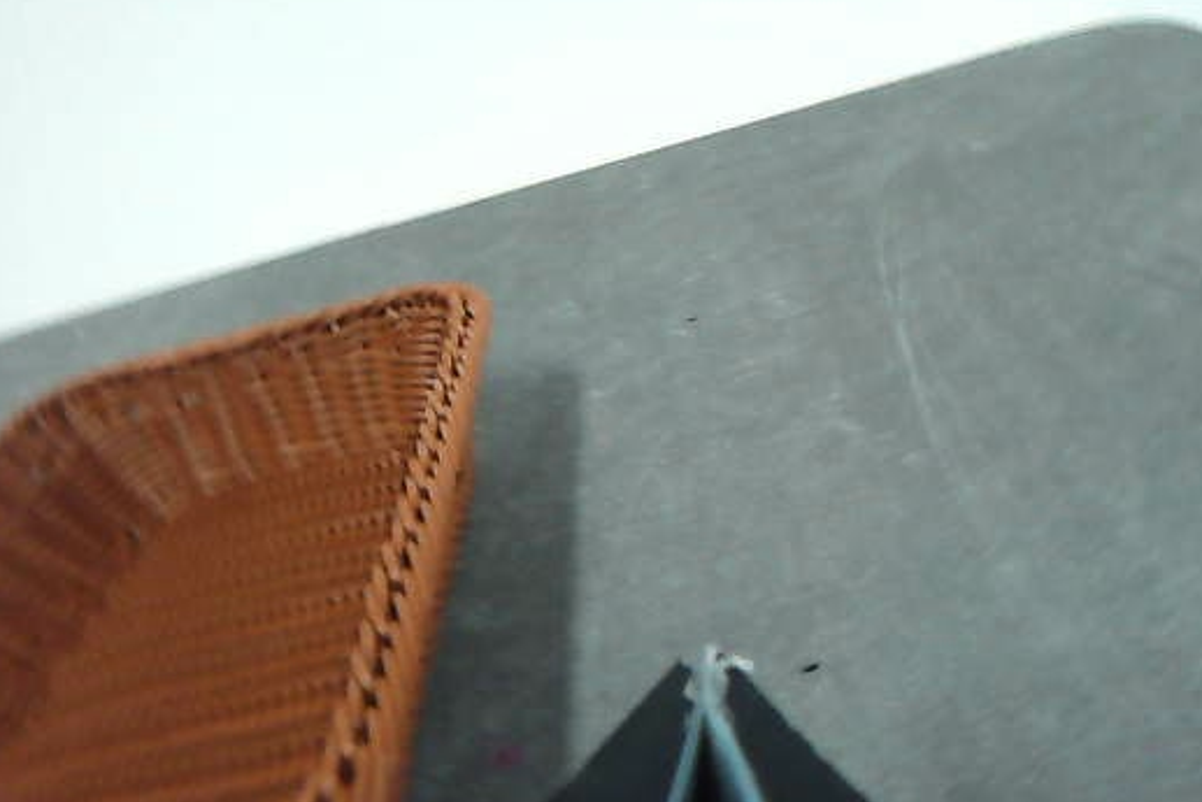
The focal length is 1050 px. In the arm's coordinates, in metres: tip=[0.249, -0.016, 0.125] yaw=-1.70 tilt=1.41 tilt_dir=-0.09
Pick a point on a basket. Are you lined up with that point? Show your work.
Basket: at (189, 559)
Where the gripper would land if lowered vertically: below the picture
Gap right in the picture ≈ -0.225 m
Gap up in the picture ≈ 0.223 m
Picture right, in the arm's axes = (cos(yaw), sin(yaw)) = (cos(-1.70), sin(-1.70)) = (-0.129, -0.992)
Picture up, in the arm's axes = (-sin(yaw), cos(yaw)) = (0.992, -0.129)
Move = gap right × picture right + gap up × picture up = -0.225 × (-0.129, -0.992) + 0.223 × (0.992, -0.129) = (0.250, 0.194) m
New position = tip + move = (0.249, -0.016) + (0.250, 0.194) = (0.499, 0.178) m
Length of the move = √(0.250² + 0.194²) = 0.316 m
Lined up (within 0.02 m)? 0.316 ≥ 0.02, so no
